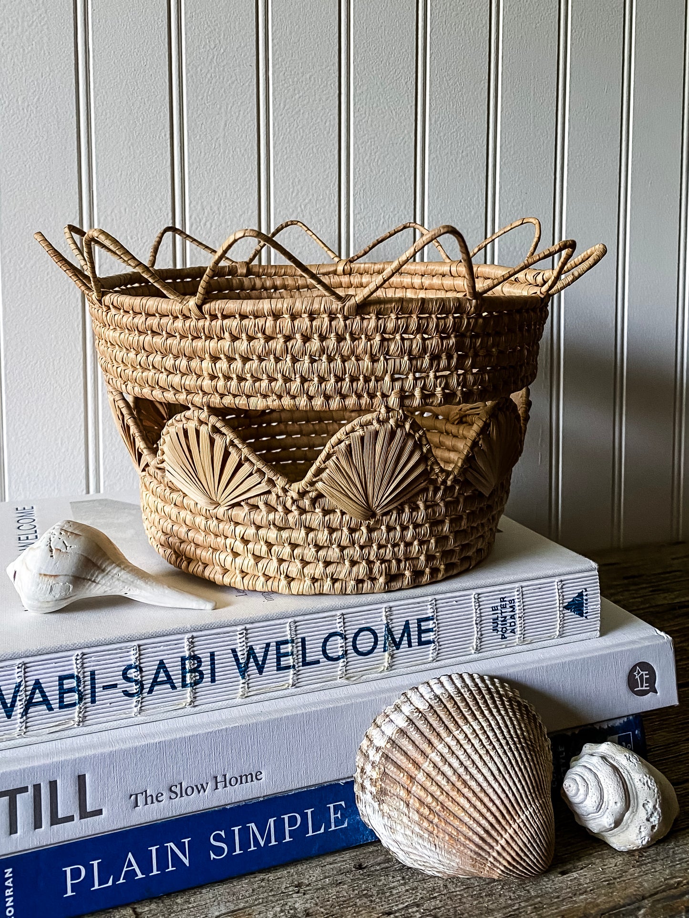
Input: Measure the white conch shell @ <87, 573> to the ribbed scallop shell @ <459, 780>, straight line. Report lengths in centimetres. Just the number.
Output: 16
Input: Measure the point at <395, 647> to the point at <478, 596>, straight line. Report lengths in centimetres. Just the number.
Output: 4
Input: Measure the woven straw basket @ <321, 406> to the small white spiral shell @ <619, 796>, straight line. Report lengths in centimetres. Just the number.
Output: 19
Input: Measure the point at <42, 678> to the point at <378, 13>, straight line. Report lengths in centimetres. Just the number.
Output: 42
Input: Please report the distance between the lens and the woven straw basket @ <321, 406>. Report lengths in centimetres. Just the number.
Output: 51
